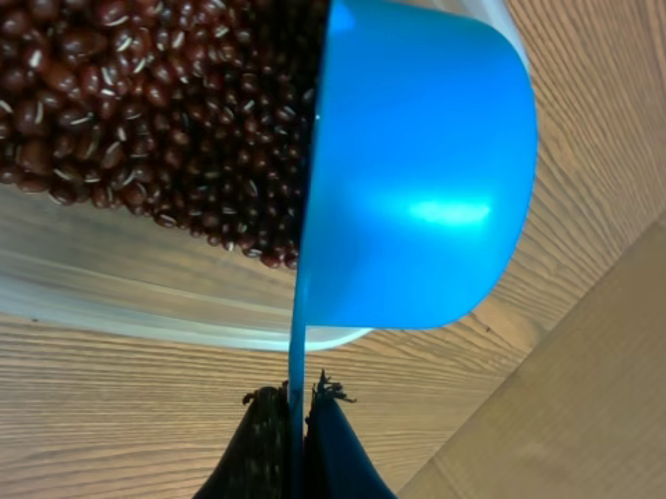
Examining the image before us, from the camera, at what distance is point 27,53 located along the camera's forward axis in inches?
3.87

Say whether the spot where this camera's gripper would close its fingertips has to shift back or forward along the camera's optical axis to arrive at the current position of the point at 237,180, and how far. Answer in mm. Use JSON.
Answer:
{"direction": "forward", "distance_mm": 54}

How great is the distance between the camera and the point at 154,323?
212 mm

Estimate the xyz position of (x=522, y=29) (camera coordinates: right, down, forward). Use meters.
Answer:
(0.096, -0.112, 0.233)

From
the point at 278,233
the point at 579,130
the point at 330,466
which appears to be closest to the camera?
the point at 330,466

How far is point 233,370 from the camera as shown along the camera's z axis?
26.4cm

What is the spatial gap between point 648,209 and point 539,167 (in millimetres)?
240

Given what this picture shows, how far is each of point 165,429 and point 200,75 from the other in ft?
0.71

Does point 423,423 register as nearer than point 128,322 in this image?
No

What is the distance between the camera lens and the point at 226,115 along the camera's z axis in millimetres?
139

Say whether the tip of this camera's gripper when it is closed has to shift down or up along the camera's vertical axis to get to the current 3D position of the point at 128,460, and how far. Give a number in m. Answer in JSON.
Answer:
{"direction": "down", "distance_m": 0.092}

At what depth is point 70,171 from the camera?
11.4cm

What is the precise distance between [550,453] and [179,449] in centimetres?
40.6

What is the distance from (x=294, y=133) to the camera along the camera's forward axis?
0.15 metres

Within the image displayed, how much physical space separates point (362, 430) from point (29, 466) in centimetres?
26.7

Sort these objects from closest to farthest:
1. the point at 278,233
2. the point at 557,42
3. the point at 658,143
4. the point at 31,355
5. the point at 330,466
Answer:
the point at 330,466 < the point at 278,233 < the point at 31,355 < the point at 557,42 < the point at 658,143

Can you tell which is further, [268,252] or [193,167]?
[268,252]

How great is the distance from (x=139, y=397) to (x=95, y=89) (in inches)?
7.03

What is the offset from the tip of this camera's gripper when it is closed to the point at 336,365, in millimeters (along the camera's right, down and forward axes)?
(8, 48, 227)

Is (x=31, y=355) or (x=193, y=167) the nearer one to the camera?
(x=193, y=167)

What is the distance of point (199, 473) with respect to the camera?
0.31 meters

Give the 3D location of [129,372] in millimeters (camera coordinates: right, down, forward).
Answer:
(-103, 62, 221)

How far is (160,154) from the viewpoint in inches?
5.17

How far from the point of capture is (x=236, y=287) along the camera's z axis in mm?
227

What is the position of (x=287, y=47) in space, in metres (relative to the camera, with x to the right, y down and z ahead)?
(-0.014, -0.063, 0.139)

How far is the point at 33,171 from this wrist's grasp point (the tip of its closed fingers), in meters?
0.09

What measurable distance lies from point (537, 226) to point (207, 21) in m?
0.32
